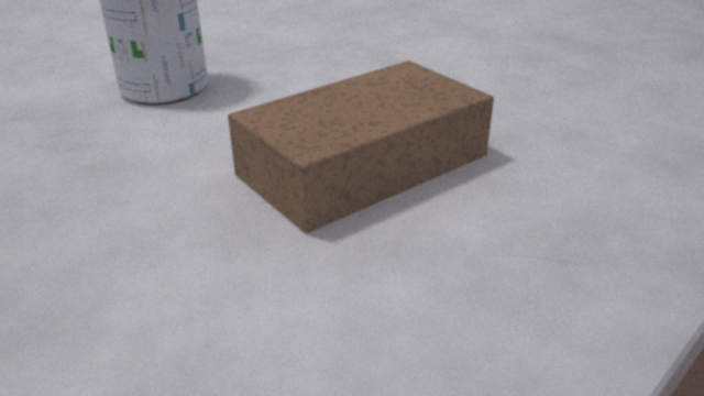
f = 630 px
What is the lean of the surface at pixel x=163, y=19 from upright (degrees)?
0°

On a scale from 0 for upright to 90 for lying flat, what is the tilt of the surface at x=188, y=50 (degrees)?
0°

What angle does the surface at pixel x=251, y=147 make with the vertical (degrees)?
0°

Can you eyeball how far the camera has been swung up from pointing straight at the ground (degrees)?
57°

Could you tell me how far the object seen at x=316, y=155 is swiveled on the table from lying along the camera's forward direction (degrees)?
53°

